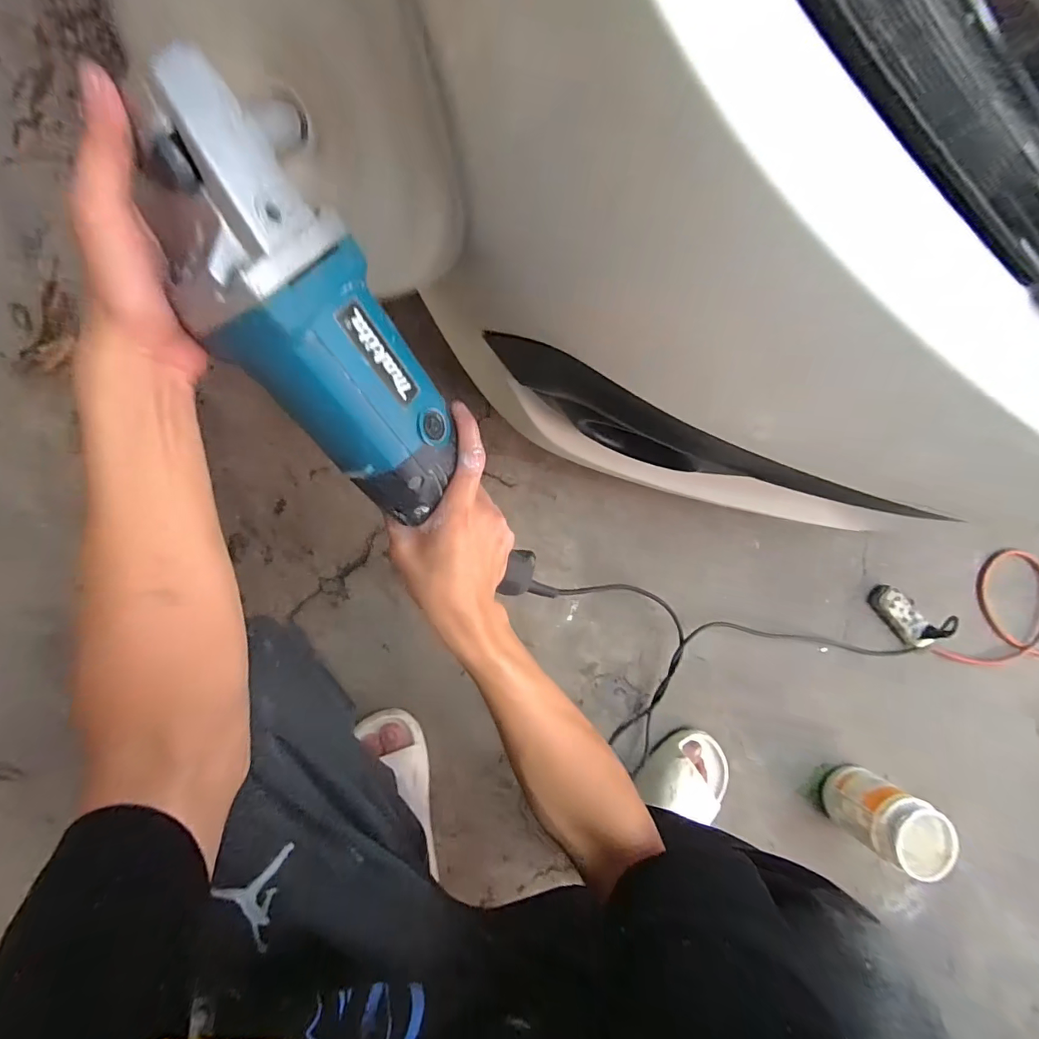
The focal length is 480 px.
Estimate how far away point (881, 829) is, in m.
0.676
